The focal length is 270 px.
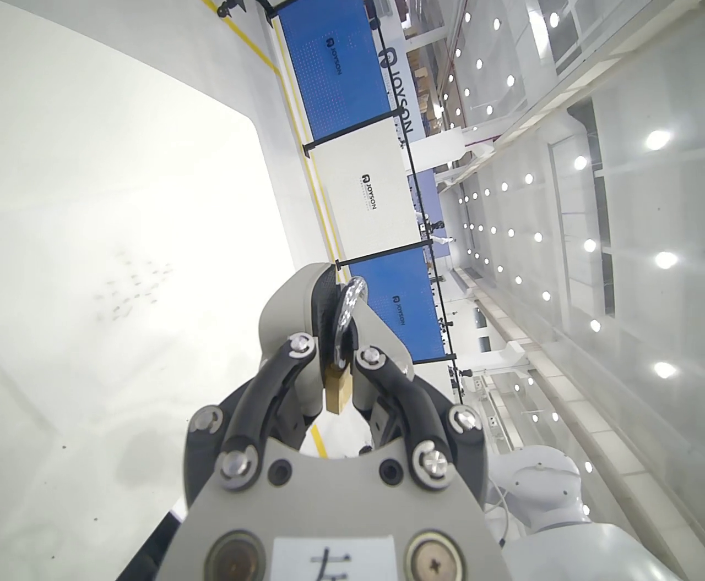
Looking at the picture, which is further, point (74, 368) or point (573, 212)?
point (573, 212)

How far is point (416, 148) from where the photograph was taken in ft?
25.480

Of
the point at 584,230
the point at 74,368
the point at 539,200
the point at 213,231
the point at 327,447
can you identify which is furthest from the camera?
the point at 539,200

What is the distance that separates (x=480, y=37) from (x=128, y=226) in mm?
10997

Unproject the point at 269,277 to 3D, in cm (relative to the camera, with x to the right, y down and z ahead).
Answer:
(-17.6, -3.3, 63.1)

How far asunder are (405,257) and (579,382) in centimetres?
788.2

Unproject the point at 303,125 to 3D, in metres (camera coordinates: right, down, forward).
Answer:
(-0.448, -1.879, 2.937)

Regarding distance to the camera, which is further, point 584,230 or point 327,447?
point 584,230

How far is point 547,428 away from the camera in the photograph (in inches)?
282.90

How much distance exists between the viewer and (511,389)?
837.4cm

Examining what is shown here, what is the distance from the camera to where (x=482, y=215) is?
9.672m

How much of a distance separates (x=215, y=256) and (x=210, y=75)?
1.896 metres

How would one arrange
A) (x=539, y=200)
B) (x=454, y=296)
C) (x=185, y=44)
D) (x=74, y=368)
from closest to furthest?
(x=74, y=368)
(x=185, y=44)
(x=539, y=200)
(x=454, y=296)

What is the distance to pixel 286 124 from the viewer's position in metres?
2.689

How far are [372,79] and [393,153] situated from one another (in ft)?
2.512

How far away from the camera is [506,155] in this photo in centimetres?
826.0

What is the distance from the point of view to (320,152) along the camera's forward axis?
9.796 ft

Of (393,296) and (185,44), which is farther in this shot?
(393,296)

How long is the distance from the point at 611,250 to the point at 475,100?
6.095 metres

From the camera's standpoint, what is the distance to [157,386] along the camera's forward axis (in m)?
0.327

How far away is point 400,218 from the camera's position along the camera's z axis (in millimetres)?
2969

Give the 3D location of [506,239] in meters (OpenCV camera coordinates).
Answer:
(5.860, -1.819, 9.192)

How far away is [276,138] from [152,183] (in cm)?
243.7
